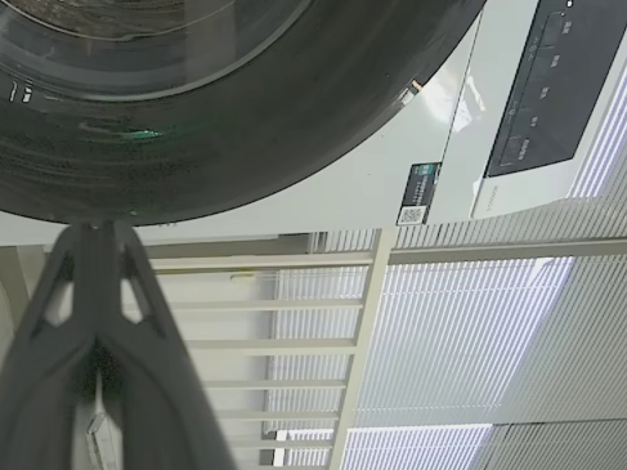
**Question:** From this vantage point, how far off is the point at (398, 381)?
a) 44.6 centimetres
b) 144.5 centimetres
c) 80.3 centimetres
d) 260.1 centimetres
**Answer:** d

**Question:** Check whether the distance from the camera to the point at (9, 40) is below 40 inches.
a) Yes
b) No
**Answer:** a

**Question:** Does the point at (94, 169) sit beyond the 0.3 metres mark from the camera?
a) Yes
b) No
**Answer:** a

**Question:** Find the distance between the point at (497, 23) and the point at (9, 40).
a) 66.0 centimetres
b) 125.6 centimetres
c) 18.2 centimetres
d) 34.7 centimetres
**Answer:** d

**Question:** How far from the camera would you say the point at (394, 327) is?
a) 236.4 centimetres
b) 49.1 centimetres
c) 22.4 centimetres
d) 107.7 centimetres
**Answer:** a

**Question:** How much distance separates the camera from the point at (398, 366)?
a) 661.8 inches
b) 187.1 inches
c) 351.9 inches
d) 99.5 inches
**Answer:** d

